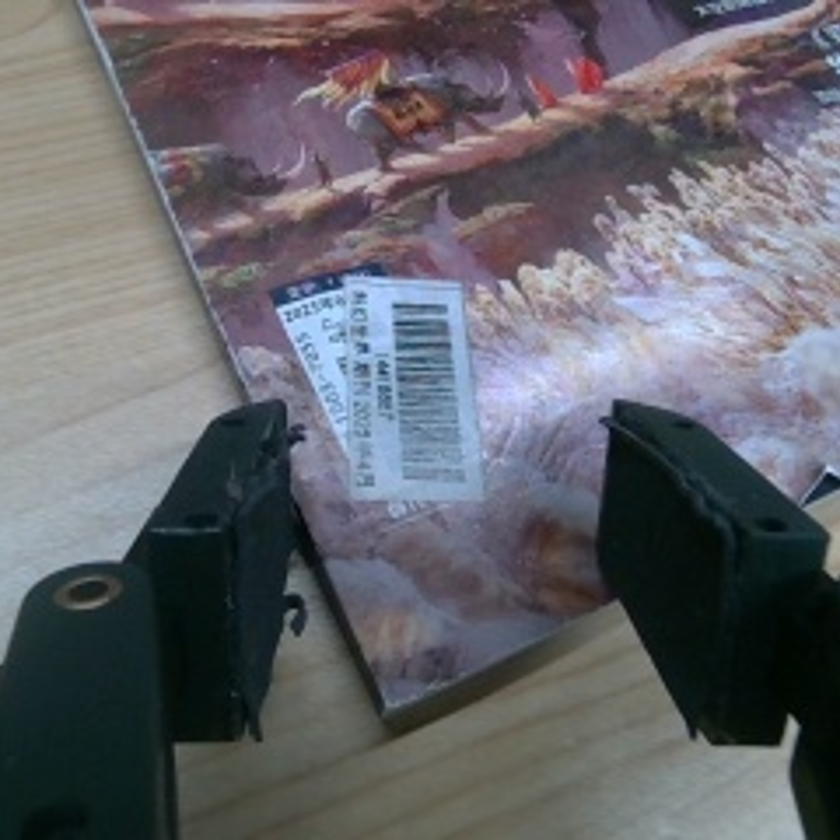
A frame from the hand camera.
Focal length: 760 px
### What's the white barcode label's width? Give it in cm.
Approximately 1.7 centimetres.

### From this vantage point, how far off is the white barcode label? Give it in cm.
Approximately 10.6 centimetres.

